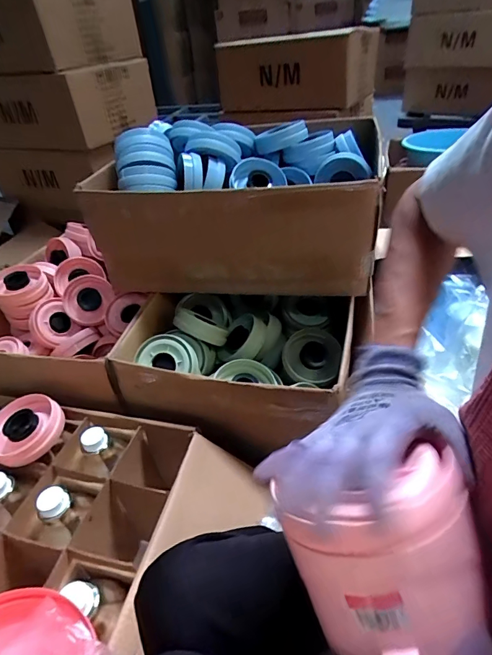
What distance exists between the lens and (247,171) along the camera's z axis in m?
0.91

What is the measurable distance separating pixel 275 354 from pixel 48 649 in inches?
25.38

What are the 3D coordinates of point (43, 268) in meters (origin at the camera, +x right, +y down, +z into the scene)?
(-0.575, -0.168, 1.119)

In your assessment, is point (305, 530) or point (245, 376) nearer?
point (305, 530)

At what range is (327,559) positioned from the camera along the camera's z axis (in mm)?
249

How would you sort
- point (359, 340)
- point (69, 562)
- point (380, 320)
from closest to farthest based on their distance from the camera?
point (380, 320)
point (69, 562)
point (359, 340)

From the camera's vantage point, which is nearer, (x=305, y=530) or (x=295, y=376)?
(x=305, y=530)

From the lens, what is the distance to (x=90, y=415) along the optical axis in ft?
2.60

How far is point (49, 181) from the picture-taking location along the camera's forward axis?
191.2cm

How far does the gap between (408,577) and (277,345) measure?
2.339ft

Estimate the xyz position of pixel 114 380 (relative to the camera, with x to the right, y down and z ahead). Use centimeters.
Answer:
(-26.2, 10.5, 78.3)

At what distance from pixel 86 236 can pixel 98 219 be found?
41.2 cm

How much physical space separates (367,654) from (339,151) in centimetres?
95.3

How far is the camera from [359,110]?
5.505 feet

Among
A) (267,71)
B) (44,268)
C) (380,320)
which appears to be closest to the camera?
(380,320)

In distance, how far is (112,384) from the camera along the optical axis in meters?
0.79

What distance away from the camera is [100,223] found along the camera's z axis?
33.16 inches

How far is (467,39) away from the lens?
2.16 m

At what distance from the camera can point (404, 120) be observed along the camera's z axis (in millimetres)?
2486

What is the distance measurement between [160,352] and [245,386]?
0.24 metres

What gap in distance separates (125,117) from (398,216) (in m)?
2.02

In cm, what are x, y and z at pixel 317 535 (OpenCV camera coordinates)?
(4.5, 13.0, 24.7)

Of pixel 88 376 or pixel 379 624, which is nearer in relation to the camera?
pixel 379 624
